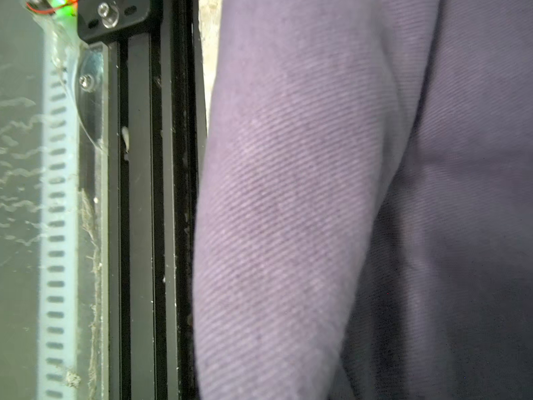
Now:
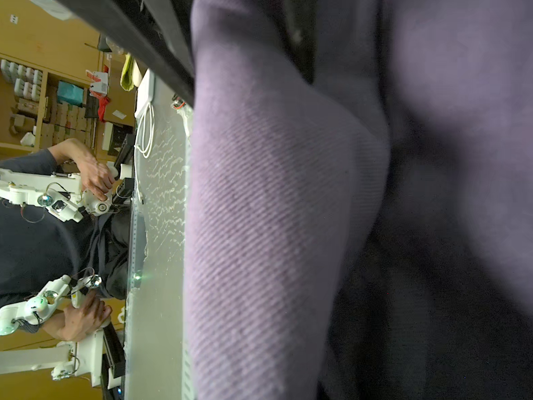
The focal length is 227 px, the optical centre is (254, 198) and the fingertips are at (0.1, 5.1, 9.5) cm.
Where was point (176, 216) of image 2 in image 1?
[13, 197]
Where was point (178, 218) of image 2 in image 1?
[21, 200]
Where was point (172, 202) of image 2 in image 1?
[0, 172]
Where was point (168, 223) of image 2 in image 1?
out of view
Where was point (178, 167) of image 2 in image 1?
[18, 113]
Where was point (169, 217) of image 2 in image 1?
out of view
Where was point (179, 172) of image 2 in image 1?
[22, 123]
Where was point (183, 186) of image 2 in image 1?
[37, 149]
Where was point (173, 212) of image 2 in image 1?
[3, 190]
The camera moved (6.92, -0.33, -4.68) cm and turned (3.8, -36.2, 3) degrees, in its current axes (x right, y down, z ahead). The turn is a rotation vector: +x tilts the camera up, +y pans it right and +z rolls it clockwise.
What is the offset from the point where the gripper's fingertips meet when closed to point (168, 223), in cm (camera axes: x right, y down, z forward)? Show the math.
In image 1: out of view, so can't triangulate
Depth by eye ≈ 33.2 cm
Right of the camera ≈ -12.7 cm
Down from the camera ≈ 3.4 cm
From the fingertips = (right, down, depth) - fingertips = (-12.7, 3.4, 33.2) - (0.1, 5.1, 9.5) = (-12.8, -1.7, 23.7) cm
Between the fingers? no
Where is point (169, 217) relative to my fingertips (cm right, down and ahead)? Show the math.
In image 1: out of view, so can't triangulate
Depth by eye ≈ 33.1 cm
Right of the camera ≈ -12.5 cm
Down from the camera ≈ 2.6 cm
From the fingertips = (right, down, depth) - fingertips = (-12.5, 2.6, 33.1) - (0.1, 5.1, 9.5) = (-12.6, -2.5, 23.6) cm
Between the fingers? no
